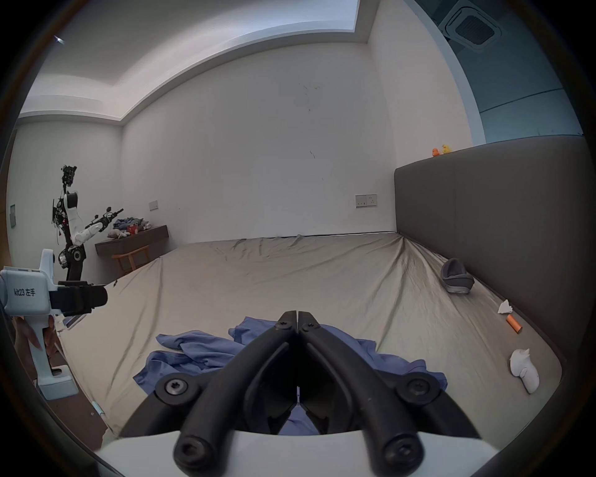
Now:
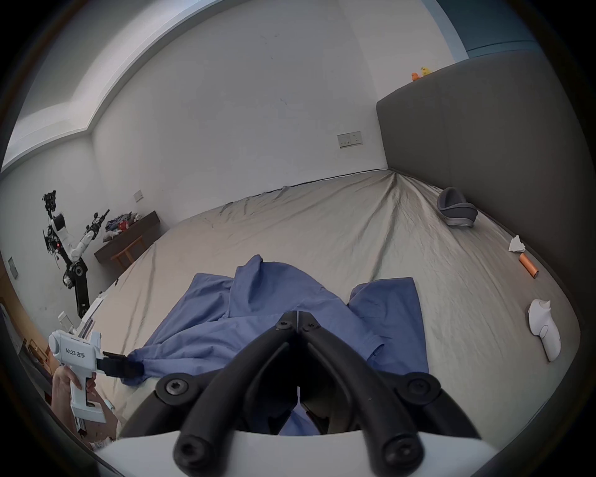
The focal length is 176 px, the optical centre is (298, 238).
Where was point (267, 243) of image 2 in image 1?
[285, 291]
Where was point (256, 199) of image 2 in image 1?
[270, 242]
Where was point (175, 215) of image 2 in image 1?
[185, 236]
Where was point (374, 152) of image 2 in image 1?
[386, 215]
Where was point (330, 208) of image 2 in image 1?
[345, 266]
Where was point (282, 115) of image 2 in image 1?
[309, 167]
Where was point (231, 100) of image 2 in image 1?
[265, 141]
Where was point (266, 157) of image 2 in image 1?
[287, 204]
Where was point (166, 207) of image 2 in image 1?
[178, 226]
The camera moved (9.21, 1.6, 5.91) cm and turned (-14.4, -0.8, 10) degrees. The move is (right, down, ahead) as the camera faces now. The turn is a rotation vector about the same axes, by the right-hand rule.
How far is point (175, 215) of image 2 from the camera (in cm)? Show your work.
Match in image 1: (185, 236)
Lens distortion: too large to triangulate
Depth by eye: about 153.4 cm
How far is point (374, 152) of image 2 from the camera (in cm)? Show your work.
Match in image 1: (386, 215)
Lens distortion: too large to triangulate
Depth by eye: about 113.8 cm
